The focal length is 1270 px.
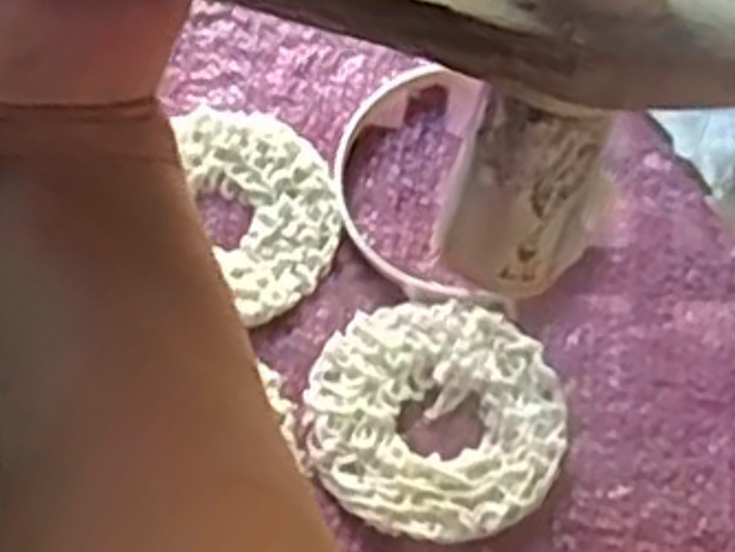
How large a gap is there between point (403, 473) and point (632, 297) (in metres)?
0.099

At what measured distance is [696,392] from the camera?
410 millimetres

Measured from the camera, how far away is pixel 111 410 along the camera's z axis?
0.261 metres

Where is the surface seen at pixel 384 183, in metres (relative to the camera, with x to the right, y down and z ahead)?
(0.006, -0.032, 0.445)

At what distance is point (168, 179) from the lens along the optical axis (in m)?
0.293

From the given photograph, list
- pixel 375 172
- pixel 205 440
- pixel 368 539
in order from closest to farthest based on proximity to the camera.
1. pixel 205 440
2. pixel 368 539
3. pixel 375 172

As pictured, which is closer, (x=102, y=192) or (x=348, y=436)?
(x=102, y=192)

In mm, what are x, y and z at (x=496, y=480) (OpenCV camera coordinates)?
(39, 63, 395)

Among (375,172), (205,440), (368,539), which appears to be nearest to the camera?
(205,440)

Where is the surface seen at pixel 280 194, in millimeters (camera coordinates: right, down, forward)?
(-30, -28, 435)

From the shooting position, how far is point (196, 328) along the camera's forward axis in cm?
28.0

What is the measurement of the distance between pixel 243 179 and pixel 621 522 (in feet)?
0.549

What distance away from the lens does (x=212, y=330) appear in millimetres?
284

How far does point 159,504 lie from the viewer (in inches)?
9.97

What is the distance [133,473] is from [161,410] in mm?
14

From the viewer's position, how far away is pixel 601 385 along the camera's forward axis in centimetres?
41.3

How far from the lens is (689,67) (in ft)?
0.911

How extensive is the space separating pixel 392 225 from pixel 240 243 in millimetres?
53

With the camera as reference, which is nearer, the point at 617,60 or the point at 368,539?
the point at 617,60

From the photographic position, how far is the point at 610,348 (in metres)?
0.418

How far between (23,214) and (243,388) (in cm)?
6.2
